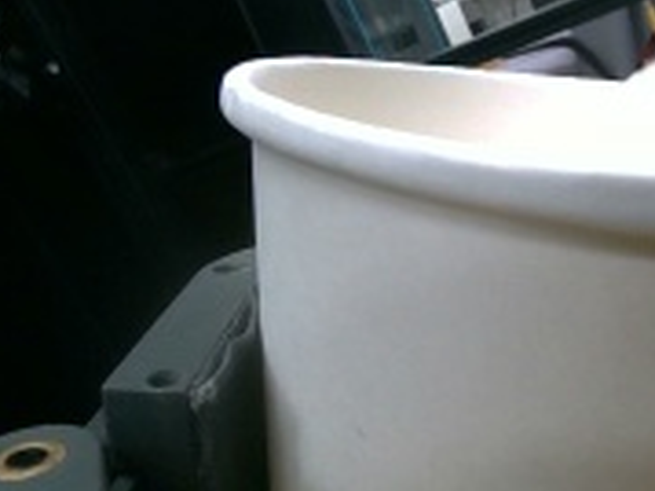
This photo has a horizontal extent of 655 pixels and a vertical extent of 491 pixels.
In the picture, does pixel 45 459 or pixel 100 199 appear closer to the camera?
pixel 45 459

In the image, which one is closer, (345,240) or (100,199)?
(345,240)

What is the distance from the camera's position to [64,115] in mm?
1468

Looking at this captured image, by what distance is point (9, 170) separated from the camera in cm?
142.7

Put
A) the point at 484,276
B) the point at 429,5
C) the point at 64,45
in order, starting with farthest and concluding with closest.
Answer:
1. the point at 429,5
2. the point at 64,45
3. the point at 484,276

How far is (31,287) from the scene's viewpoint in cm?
141.1

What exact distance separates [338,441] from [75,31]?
1.519 m

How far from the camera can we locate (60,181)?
1493mm

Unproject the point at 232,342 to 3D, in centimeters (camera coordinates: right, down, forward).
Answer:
(-0.9, 1.0, 8.1)

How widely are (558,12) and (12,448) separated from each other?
3.704 ft

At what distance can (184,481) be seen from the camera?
0.239ft

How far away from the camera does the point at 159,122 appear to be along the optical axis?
150.4 centimetres

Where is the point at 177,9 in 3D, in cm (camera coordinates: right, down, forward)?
(-24.3, -39.6, 139.6)

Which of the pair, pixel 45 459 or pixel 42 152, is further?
pixel 42 152

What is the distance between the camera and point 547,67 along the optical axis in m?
3.190

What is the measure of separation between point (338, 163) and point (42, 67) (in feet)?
4.872

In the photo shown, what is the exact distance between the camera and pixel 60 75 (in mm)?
1428

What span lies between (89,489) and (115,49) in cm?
149.3

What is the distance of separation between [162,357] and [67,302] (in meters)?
1.437

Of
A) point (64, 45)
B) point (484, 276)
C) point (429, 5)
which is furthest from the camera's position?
point (429, 5)

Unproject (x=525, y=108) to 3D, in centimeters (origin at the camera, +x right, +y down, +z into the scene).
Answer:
(2.8, -1.9, 10.8)

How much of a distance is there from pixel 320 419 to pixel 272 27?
5.062ft

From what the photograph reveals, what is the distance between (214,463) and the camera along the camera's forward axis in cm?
7.4
